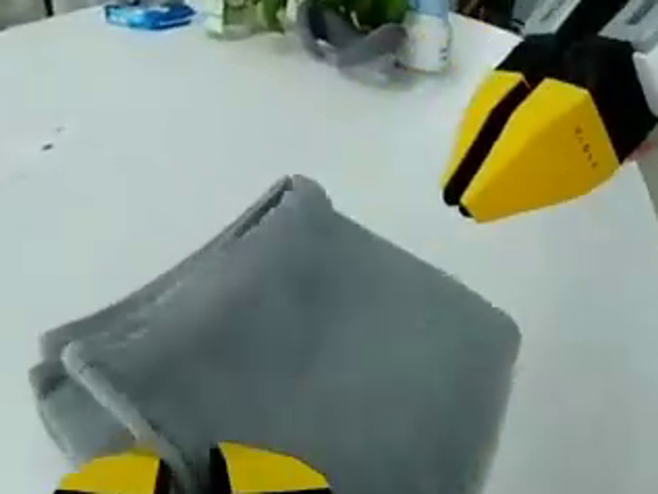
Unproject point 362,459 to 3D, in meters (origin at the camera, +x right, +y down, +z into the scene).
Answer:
(0.013, 0.065, 0.125)

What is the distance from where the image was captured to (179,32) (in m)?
0.668

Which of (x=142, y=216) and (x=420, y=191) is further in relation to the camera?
(x=420, y=191)

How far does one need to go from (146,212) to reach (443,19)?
575mm

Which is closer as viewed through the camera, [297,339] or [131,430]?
[131,430]

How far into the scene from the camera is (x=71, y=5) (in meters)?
2.756

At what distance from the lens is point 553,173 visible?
10.8 centimetres

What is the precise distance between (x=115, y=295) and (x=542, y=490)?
258mm

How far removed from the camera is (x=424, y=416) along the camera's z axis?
14.2cm

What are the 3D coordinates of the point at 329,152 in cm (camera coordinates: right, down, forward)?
(0.2, -8.4, 39.3)

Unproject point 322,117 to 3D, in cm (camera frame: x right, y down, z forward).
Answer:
(-0.3, -13.6, 45.4)

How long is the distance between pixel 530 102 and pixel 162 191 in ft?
0.864

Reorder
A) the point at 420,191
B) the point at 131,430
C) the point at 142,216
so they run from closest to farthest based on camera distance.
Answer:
the point at 131,430
the point at 142,216
the point at 420,191

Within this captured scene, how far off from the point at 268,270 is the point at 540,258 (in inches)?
10.15

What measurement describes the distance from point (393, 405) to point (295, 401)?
34 millimetres

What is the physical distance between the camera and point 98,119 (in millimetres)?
376

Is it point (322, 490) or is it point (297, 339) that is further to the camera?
point (297, 339)

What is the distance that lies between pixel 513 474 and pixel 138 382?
0.607ft

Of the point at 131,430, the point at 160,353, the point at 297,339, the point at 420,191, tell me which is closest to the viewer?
the point at 131,430

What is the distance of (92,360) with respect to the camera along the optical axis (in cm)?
12.2

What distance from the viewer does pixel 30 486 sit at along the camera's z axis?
0.132 metres

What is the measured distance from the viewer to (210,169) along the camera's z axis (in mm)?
336

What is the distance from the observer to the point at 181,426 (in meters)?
0.116
